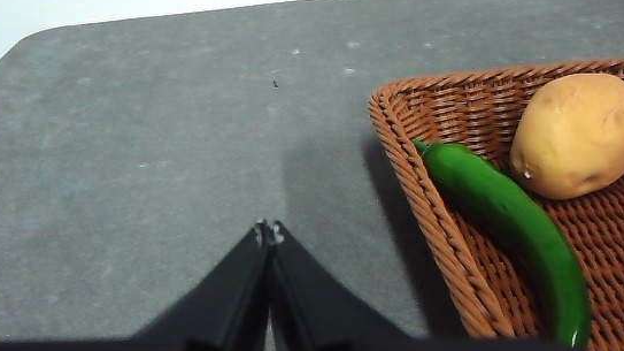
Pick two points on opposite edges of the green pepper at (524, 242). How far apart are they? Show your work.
Actual size ≈ 12.4 cm
Edges: (448, 142), (589, 327)
Apparent size = √((589 - 448)² + (327 - 142)²) = 233 px
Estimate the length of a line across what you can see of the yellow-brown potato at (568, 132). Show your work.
Actual size ≈ 7.3 cm
Edges: (568, 76), (568, 198)
Apparent size = 198 - 76 = 122 px
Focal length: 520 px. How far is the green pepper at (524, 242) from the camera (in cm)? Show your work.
Depth = focal length × actual size / apparent size = 520 × 12.4 / 233 = 27.7 cm
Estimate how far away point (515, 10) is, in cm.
62.8
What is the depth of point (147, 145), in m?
0.44
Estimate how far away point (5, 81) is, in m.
0.60
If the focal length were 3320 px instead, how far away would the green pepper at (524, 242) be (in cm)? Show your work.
Depth = focal length × actual size / apparent size = 3320 × 12.4 / 233 = 176.7 cm
